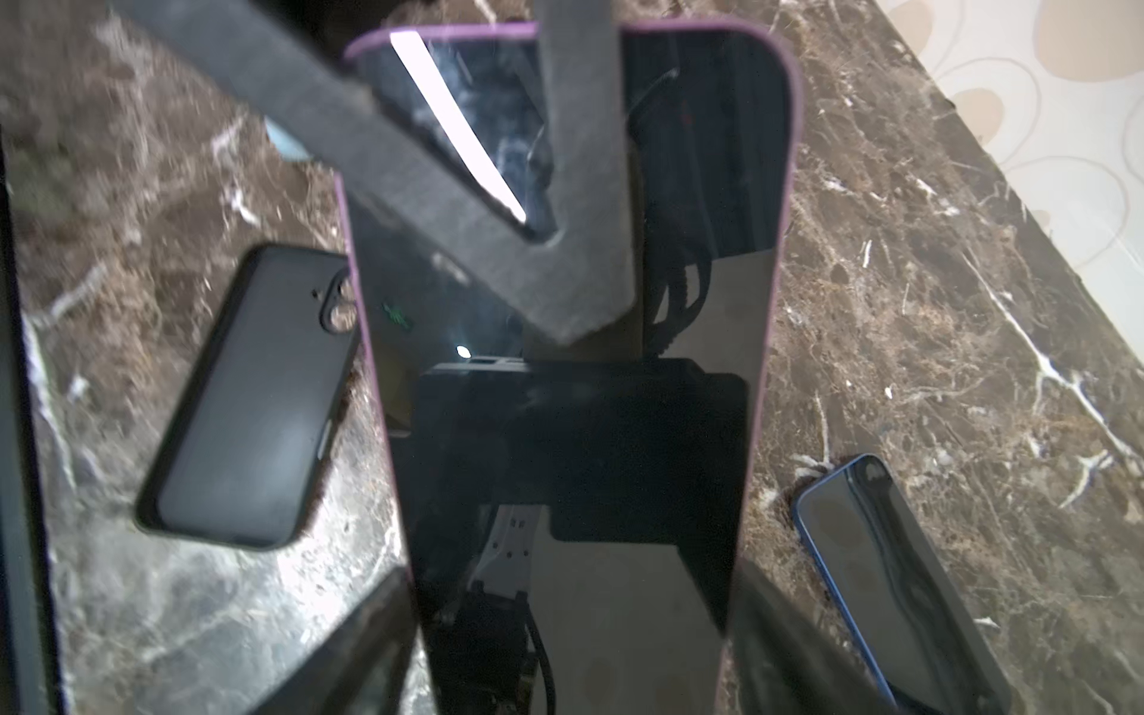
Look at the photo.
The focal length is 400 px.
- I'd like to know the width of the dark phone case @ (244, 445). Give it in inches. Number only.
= 3.0
